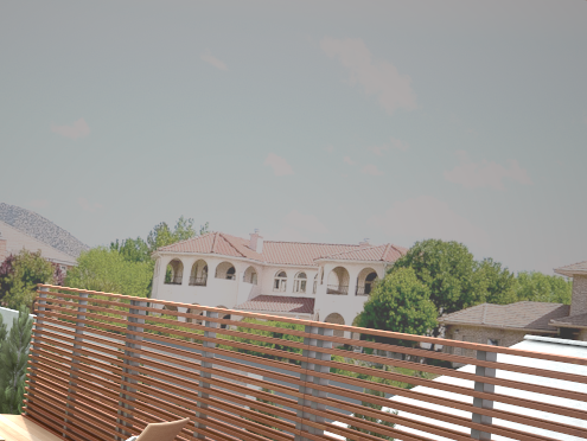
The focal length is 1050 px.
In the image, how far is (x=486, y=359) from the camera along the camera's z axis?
5.92m

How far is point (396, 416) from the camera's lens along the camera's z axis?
21.8 feet

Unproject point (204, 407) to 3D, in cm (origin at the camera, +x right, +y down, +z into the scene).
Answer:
(-77, 161, 908)

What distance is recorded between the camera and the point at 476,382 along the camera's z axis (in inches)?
234

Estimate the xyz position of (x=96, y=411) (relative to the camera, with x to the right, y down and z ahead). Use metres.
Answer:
(-2.15, 2.08, 11.39)

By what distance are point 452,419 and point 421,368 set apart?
1.35ft

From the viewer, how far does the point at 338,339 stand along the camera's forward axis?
23.6 ft

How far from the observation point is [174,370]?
31.3ft

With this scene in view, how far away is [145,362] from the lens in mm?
10189

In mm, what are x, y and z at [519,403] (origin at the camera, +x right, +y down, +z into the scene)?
(1171, 948, 5581)

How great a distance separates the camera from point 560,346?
1751cm

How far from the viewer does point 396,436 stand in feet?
21.3

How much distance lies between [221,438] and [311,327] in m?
1.55

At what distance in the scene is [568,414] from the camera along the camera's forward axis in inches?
208
